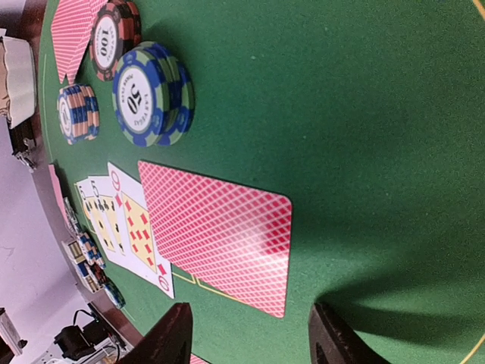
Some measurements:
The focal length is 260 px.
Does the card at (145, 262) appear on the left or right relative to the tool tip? The card at (145, 262) is positioned to the gripper's left.
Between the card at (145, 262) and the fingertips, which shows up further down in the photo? In the photo, the fingertips appear further down.
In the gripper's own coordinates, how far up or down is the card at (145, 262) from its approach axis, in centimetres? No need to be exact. For the arm to point straight at the card at (145, 262), its up/down shift in the tool frame is 4 cm down.
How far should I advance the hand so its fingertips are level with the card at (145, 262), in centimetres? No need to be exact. The approach depth from the fingertips to the card at (145, 262) is about 7 cm.
